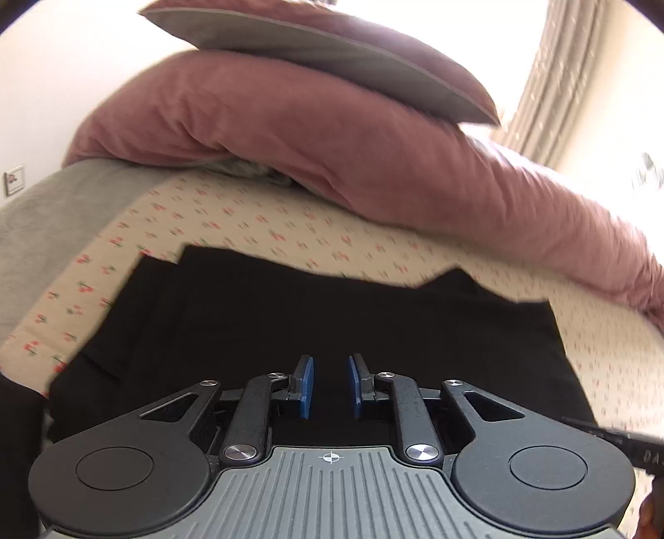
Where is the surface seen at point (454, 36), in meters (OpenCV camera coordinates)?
(0.880, -1.810, 1.556)

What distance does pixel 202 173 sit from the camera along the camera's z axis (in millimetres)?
456

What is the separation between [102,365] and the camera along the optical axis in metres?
0.158

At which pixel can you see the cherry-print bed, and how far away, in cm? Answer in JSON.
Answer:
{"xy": [257, 220], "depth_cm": 38.8}

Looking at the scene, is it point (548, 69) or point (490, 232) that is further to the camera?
point (548, 69)

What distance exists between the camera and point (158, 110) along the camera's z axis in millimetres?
372

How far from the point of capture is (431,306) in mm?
318

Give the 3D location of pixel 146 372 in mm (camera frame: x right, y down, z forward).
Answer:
(-123, 56, 173)

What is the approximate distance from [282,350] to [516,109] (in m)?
2.418

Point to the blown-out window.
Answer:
[519,42]

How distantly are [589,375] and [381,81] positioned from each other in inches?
22.94

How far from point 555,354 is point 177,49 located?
2022 mm

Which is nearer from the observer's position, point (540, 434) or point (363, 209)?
point (540, 434)

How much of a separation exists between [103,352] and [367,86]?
0.547m

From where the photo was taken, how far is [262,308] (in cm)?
25.2

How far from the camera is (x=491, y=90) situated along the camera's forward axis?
173.0 centimetres

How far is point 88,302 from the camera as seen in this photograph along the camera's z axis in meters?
0.219

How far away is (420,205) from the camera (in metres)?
0.439

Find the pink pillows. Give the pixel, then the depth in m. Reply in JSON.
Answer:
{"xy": [332, 137], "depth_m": 0.398}

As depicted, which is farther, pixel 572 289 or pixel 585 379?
pixel 572 289
